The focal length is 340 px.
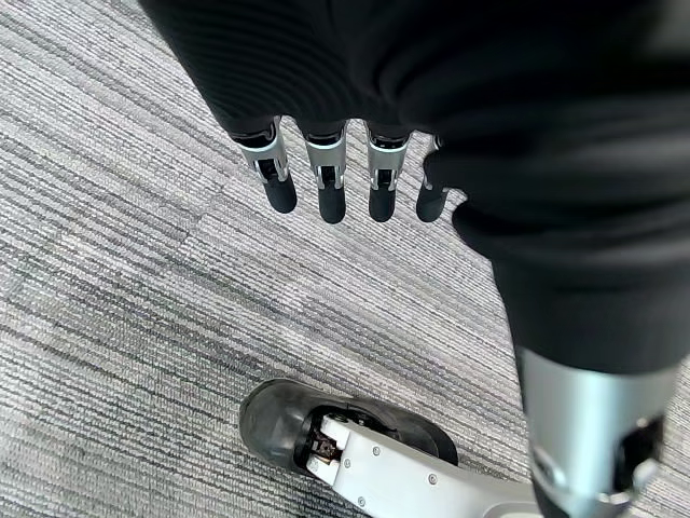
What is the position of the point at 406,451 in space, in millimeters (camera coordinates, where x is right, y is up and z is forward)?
(37, -118, 231)

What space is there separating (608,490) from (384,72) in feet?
0.33

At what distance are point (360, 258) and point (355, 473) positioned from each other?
235 mm

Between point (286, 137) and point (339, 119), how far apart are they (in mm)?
341

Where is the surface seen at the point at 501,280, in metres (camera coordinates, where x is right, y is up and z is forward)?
(0.030, 0.000, 0.068)

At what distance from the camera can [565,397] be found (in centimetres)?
6.9

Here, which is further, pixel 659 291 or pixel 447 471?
pixel 447 471

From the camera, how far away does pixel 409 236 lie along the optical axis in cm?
43.4

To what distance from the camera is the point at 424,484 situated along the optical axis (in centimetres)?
21.1

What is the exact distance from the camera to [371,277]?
0.41m

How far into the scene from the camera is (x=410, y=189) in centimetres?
44.7

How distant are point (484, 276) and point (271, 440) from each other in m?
0.34

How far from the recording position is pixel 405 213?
0.44m

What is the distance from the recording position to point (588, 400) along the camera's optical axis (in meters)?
0.07

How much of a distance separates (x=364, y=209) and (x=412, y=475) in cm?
29.5

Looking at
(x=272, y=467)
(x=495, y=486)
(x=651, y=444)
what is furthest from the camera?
(x=272, y=467)

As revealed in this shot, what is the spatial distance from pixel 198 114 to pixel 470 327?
1.352 feet

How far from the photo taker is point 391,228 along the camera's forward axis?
42.9cm

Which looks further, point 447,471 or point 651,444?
point 447,471

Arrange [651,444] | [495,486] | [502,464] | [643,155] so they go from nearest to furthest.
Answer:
[643,155]
[651,444]
[495,486]
[502,464]

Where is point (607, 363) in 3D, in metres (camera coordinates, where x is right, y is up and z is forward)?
(0.046, -0.015, 0.062)

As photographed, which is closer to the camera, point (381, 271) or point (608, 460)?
point (608, 460)

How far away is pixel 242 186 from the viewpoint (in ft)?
1.24
